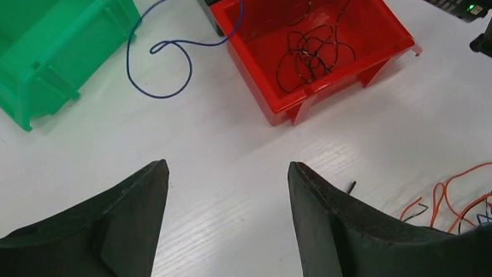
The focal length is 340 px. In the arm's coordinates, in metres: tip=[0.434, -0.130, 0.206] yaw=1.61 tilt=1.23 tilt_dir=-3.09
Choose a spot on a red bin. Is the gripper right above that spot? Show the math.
Red bin: pixel (287, 3)
Going straight down, the gripper lands at: (242, 211)
Error right in the image ≈ 0.051 m
Error up in the image ≈ 0.203 m
Image right, in the arm's axes = (cos(yaw), sin(yaw)) = (cos(1.61), sin(1.61)) = (-0.039, 0.999)
Image up, in the arm's axes = (-sin(yaw), cos(yaw)) = (-0.999, -0.039)
Move = error right * image right + error up * image up = 0.051 * (-0.039, 0.999) + 0.203 * (-0.999, -0.039) = (-0.205, 0.043) m
New position = tip + move = (0.434, -0.130) + (-0.205, 0.043) = (0.229, -0.087) m
Distance to move = sqrt((-0.205)^2 + 0.043^2) = 0.209 m
Lined up (within 0.02 m)? 0.209 >= 0.02, so no
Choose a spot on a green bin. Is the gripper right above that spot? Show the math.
Green bin: pixel (50, 9)
Going straight down, the gripper lands at: (242, 211)
Error right in the image ≈ -0.221 m
Error up in the image ≈ 0.230 m
Image right, in the arm's axes = (cos(yaw), sin(yaw)) = (cos(1.61), sin(1.61)) = (-0.039, 0.999)
Image up, in the arm's axes = (-sin(yaw), cos(yaw)) = (-0.999, -0.039)
Move = error right * image right + error up * image up = -0.221 * (-0.039, 0.999) + 0.230 * (-0.999, -0.039) = (-0.221, -0.230) m
New position = tip + move = (0.434, -0.130) + (-0.221, -0.230) = (0.213, -0.360) m
Distance to move = sqrt((-0.221)^2 + (-0.230)^2) = 0.319 m
Lined up (within 0.02 m)? 0.319 >= 0.02, so no
